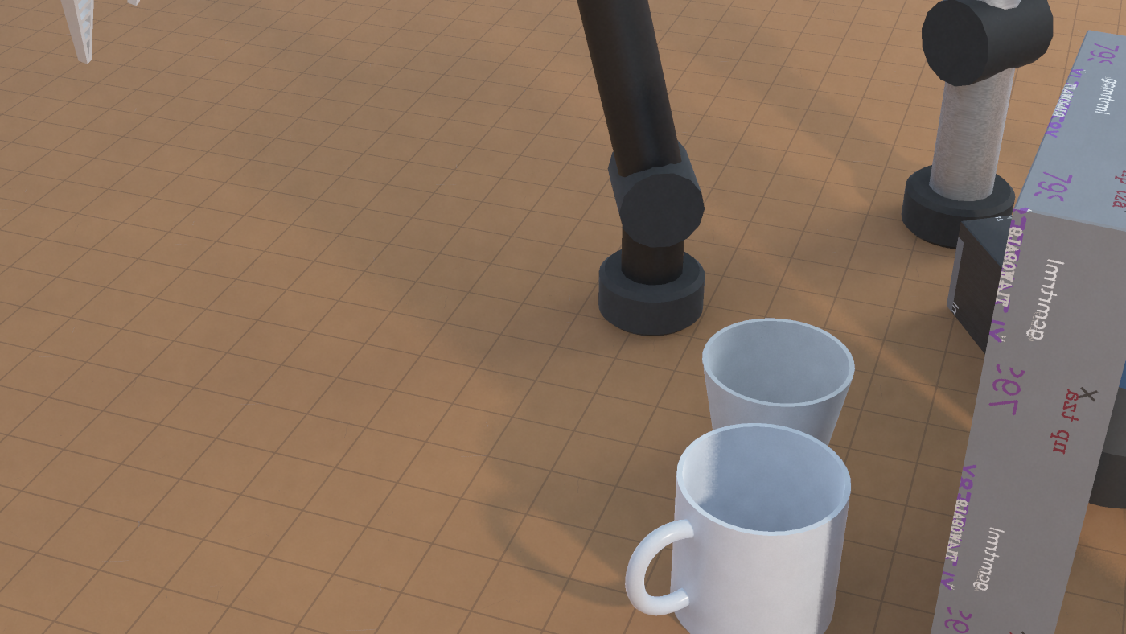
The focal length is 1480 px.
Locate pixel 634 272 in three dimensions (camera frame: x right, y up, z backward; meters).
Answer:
(0.050, 0.031, -1.027)

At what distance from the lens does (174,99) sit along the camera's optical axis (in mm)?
1353

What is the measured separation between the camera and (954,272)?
1.049 metres

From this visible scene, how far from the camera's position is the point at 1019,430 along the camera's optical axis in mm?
635

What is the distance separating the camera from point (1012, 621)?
0.690m

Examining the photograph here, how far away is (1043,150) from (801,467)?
0.843ft

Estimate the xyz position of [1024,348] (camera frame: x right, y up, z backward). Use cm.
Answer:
(19.2, -1.3, -61.3)

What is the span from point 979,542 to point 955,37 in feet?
1.622

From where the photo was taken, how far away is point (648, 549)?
2.478ft

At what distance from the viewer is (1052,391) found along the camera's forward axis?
0.618 m

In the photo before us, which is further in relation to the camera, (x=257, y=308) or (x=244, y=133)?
(x=244, y=133)

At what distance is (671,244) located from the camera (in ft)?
3.279

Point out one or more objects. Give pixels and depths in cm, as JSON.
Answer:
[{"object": "cup", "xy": [777, 376], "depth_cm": 92.8}]

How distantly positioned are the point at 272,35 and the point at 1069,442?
1041 millimetres

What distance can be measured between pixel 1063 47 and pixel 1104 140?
880 mm

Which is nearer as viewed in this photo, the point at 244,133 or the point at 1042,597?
the point at 1042,597

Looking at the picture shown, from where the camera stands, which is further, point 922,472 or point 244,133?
point 244,133

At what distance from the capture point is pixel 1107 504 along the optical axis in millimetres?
886
